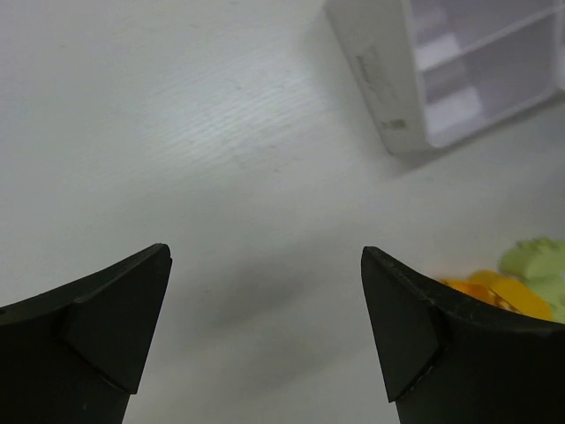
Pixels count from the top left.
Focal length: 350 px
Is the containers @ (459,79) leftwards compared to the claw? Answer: no
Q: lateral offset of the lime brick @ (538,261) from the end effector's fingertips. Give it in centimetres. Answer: Something like 22.3cm right.
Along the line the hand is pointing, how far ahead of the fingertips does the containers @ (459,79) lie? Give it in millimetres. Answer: I'd say 187mm.
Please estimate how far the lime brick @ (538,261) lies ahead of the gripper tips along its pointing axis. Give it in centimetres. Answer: The lime brick @ (538,261): 7.0cm.
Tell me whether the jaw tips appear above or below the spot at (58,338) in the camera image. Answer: In the camera image, the jaw tips are above the spot at (58,338).
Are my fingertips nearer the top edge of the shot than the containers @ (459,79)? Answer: No.
